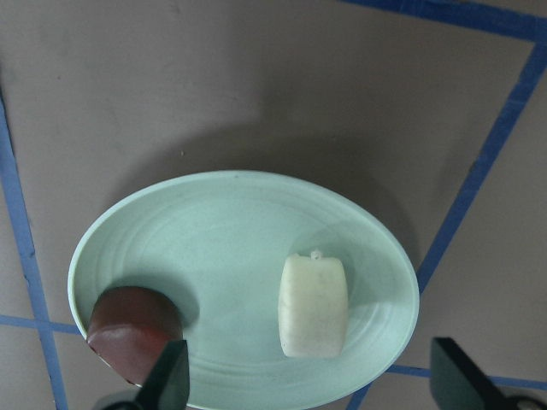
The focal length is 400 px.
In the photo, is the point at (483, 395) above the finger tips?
no
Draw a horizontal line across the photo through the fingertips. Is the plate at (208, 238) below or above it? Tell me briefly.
In the photo, the plate at (208, 238) is above the fingertips.
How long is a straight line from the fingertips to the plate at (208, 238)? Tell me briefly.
approx 0.091 m
